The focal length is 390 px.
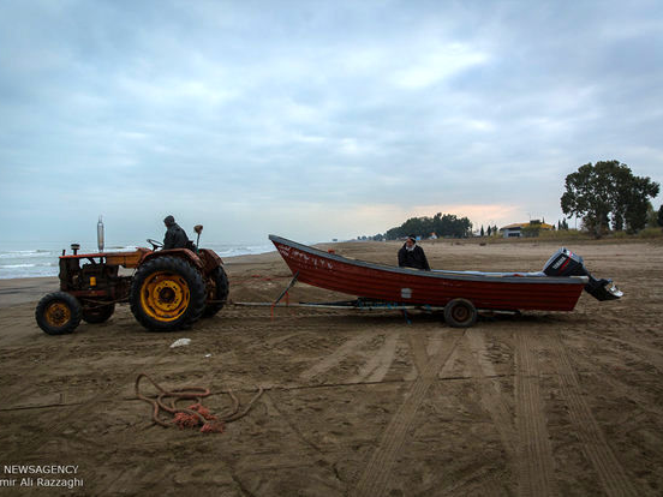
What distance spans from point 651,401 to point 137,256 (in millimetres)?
5837

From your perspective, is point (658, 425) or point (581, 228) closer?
point (658, 425)

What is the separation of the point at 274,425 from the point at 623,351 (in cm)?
376

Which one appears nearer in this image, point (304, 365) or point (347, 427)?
point (347, 427)

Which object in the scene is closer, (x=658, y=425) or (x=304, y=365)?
(x=658, y=425)

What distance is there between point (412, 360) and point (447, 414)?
1.15 m

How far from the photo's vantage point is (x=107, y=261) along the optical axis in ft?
18.3

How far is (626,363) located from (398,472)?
2956 millimetres

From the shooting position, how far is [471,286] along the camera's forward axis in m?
5.27

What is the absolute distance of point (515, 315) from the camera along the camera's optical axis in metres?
6.07

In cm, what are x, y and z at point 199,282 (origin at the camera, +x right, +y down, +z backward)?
(-171, 45, -503)

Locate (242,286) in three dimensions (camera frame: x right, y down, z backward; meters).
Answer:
(-2.28, 0.97, -9.91)

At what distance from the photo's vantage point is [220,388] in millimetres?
3193

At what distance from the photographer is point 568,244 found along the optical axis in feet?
108

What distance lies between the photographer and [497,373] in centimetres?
353

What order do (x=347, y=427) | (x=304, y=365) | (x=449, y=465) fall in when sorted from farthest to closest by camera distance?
(x=304, y=365) → (x=347, y=427) → (x=449, y=465)

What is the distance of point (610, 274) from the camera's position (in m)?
11.0

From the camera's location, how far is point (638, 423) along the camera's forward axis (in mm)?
2643

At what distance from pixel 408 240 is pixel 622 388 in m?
3.34

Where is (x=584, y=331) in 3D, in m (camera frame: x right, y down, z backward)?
(3.16, 1.05, -5.05)

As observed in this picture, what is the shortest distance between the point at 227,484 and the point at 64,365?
9.14 ft

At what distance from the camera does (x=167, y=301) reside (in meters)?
5.21

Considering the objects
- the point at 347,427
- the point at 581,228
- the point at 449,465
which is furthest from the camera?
the point at 581,228
